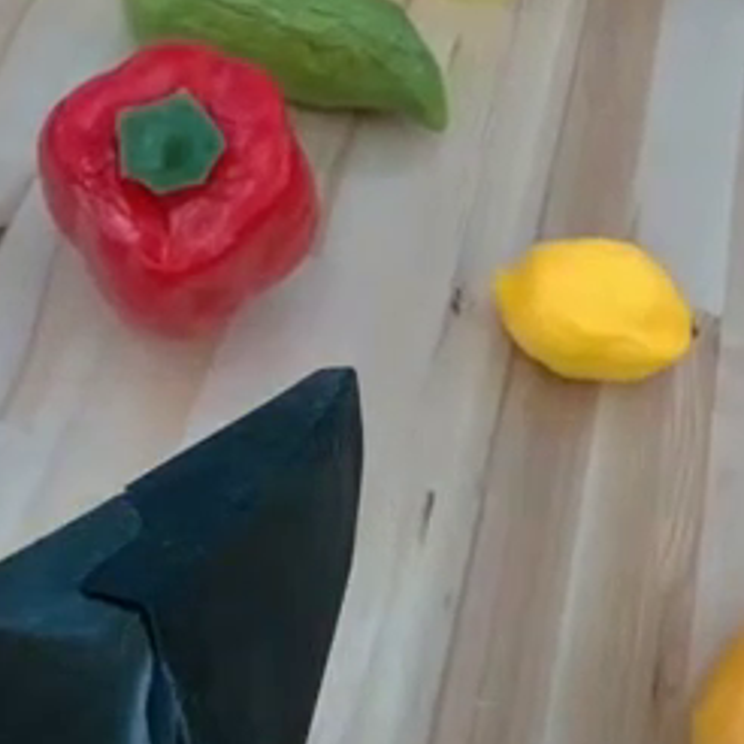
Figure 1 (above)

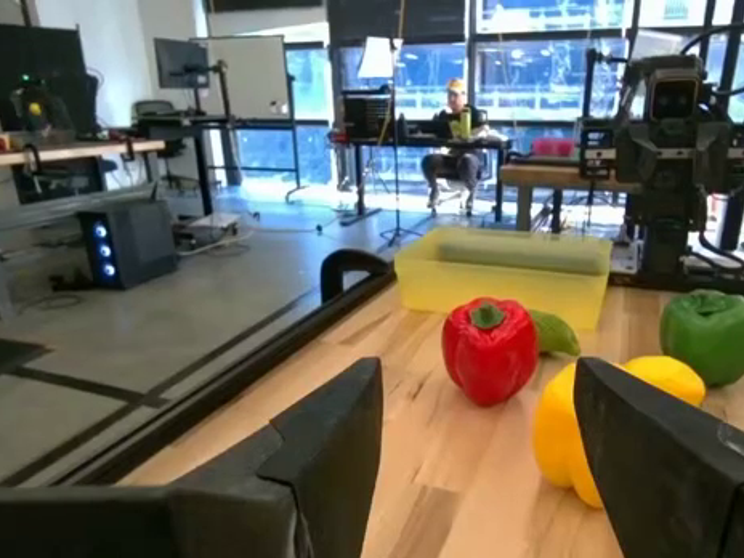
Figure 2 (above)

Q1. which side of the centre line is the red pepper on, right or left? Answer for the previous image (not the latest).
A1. left

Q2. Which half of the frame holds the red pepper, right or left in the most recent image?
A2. right

